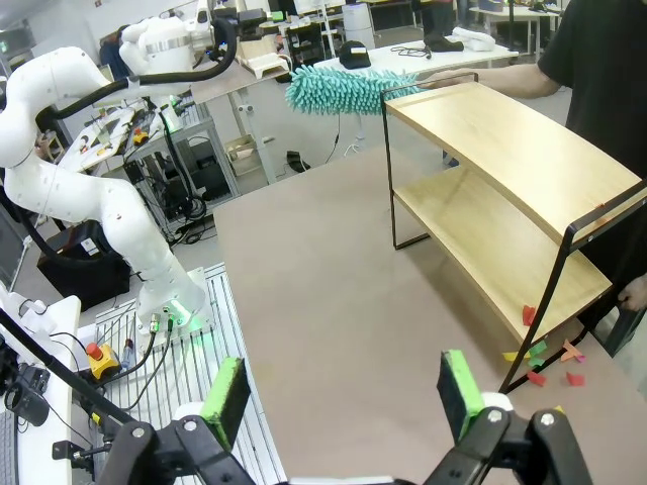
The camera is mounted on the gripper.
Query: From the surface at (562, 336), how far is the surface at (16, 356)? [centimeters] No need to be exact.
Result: ~128 centimeters
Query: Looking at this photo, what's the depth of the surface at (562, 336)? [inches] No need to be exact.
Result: ~22 inches
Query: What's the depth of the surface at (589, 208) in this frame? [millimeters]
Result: ~313 millimeters
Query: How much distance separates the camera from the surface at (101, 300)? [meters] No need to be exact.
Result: ~2.16 meters
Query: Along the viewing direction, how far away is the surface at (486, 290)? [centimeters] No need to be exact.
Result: ~49 centimeters
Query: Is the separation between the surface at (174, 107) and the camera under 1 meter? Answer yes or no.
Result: No
